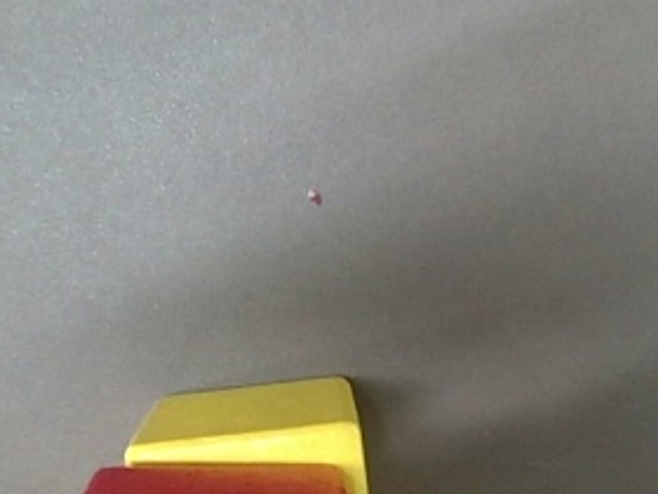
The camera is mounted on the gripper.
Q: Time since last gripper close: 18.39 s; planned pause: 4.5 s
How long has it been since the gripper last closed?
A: It has been 18.39 s since the gripper last closed.
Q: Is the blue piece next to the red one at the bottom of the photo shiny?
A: The piece next to the red one is yellow, not blue.
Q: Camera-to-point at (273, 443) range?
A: Looks like 18.3 cm.
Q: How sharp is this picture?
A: Soft and a bit grainy
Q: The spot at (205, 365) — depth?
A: Its depth is about 22.5 cm.
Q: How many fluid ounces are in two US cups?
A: 16 fluid ounces
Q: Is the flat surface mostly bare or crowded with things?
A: The surface is mostly bare, with just a tiny speck in the open area.
